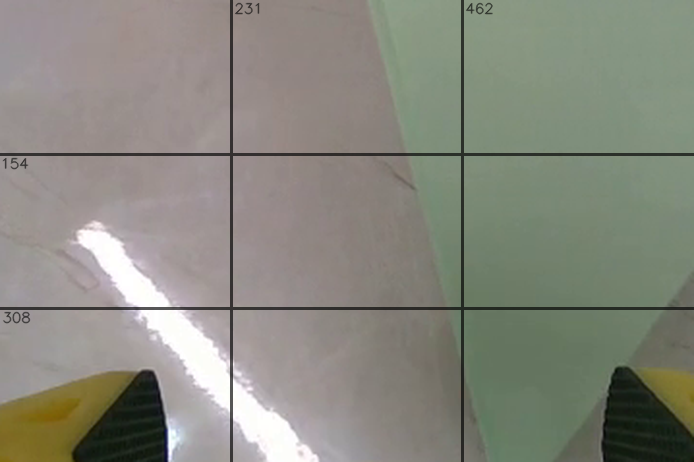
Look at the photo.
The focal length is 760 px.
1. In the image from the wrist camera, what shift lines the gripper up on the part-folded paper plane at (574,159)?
right by 38mm; up by 0mm
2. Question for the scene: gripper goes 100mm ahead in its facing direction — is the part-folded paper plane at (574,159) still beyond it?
no
